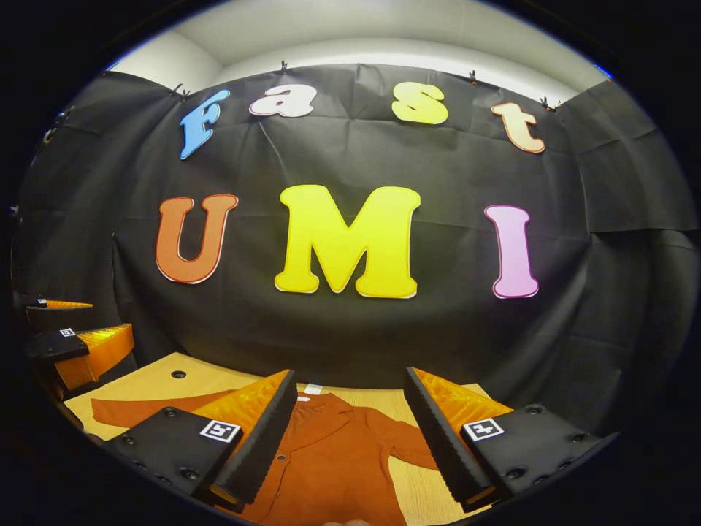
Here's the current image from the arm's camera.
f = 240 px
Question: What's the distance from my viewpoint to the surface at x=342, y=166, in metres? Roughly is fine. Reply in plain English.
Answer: The surface at x=342, y=166 appears at a camera distance of 0.61 m.

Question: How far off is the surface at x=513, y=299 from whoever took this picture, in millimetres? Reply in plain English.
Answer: From the lens, the surface at x=513, y=299 is about 573 mm away.

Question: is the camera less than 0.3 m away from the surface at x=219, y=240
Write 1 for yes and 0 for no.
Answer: 0

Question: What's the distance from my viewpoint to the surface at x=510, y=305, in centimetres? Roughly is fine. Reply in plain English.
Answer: Measured from the camera, the surface at x=510, y=305 is 57 cm away.

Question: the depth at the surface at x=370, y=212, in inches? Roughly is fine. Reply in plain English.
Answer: The surface at x=370, y=212 is at a depth of 23 in.

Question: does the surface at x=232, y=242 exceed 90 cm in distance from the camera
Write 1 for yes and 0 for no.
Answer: 0

